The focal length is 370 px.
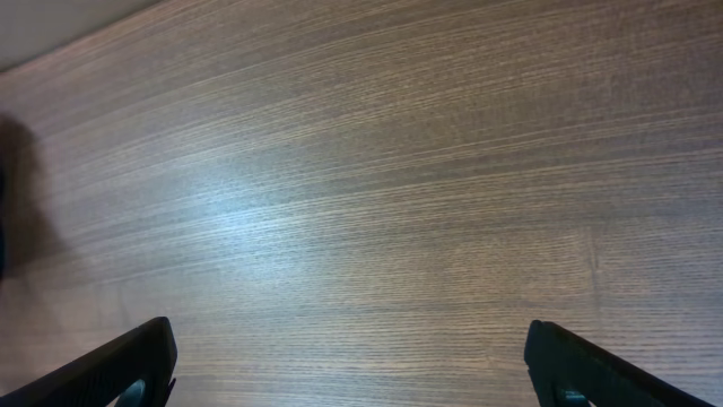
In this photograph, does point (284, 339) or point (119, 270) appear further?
point (119, 270)

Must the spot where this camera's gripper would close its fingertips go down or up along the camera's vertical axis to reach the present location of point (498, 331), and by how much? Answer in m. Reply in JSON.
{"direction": "down", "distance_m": 0.061}

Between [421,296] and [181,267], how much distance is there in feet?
0.79

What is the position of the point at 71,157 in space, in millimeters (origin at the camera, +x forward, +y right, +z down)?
(419, -331, -52)

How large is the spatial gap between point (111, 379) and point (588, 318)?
278 mm

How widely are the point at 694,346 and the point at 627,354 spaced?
3.7cm

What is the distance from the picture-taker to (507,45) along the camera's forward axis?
27.0 cm

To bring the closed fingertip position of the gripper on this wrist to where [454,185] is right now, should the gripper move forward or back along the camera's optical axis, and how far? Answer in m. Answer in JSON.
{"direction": "forward", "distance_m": 0.186}

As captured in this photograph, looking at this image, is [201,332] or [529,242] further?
[201,332]

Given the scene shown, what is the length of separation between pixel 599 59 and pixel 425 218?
164mm

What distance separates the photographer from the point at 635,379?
6.3 centimetres

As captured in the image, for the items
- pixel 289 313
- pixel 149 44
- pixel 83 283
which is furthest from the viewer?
pixel 83 283

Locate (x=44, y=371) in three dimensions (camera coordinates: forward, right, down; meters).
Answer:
(0.429, -0.370, 0.199)

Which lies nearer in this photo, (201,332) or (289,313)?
(289,313)

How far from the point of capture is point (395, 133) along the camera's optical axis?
296 millimetres

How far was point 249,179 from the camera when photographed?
0.34m

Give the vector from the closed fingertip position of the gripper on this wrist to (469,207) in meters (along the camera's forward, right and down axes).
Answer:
(0.183, 0.084, -0.031)

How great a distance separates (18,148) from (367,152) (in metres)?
0.45

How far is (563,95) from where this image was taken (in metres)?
0.26

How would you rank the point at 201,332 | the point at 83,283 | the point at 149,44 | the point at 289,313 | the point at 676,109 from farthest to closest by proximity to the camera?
the point at 83,283, the point at 149,44, the point at 201,332, the point at 289,313, the point at 676,109

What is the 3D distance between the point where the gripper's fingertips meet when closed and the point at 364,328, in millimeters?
219

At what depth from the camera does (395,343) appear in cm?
29.4

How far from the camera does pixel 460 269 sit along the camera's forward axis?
278 mm

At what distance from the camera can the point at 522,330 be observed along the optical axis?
0.865 feet

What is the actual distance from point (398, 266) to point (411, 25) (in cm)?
19.3

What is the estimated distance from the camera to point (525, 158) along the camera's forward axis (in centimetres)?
26.5

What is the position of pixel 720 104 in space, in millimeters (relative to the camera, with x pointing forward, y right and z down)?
(229, 228, -62)
